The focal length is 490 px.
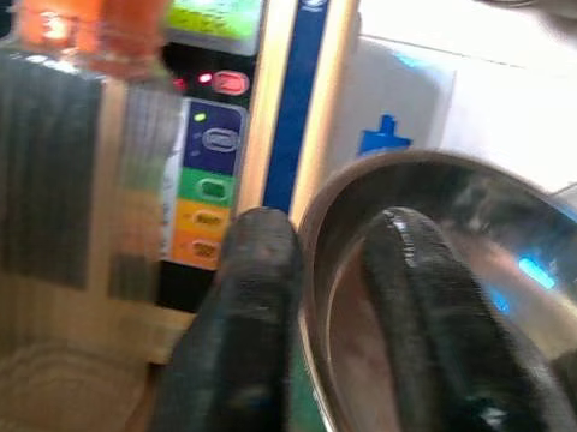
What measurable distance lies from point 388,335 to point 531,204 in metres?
0.141

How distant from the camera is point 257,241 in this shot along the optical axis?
0.089m

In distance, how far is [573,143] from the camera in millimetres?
439

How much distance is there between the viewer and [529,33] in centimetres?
42.2

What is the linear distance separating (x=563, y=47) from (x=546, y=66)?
0.021 m

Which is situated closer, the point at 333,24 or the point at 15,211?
the point at 15,211

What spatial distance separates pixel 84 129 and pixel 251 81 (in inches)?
3.76

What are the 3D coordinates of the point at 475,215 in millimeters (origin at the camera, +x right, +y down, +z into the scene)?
(74, 0, 189)

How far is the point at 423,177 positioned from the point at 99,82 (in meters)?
0.139

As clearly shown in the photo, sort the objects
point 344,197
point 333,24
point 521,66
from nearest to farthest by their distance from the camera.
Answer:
1. point 344,197
2. point 333,24
3. point 521,66

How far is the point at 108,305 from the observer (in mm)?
259

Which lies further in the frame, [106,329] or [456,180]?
[106,329]

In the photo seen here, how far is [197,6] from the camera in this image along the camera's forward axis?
0.854 feet

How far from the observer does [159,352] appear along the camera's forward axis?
0.309m

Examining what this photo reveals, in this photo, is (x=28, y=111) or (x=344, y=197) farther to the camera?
(x=28, y=111)

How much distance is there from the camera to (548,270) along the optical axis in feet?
0.637

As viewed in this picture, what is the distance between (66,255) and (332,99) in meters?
0.161

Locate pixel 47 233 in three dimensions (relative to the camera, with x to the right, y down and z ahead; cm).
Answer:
(-11.5, 0.8, 23.1)

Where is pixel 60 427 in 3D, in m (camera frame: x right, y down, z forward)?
(-0.118, 0.110, 0.255)

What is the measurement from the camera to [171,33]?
26.5cm

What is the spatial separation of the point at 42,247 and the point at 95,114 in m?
0.073

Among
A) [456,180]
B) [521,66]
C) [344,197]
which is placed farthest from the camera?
[521,66]

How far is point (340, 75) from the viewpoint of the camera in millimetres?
267
